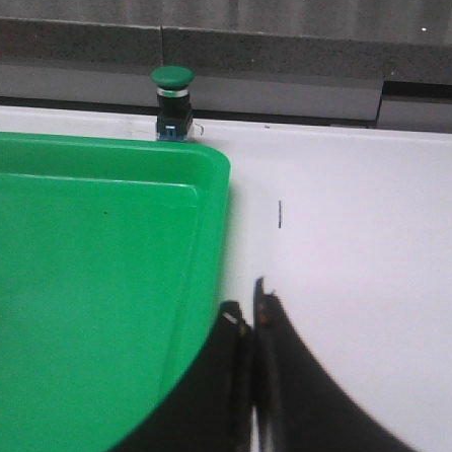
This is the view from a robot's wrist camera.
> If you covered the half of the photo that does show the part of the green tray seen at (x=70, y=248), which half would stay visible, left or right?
Right
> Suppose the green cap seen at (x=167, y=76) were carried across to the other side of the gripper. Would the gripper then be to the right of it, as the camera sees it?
No
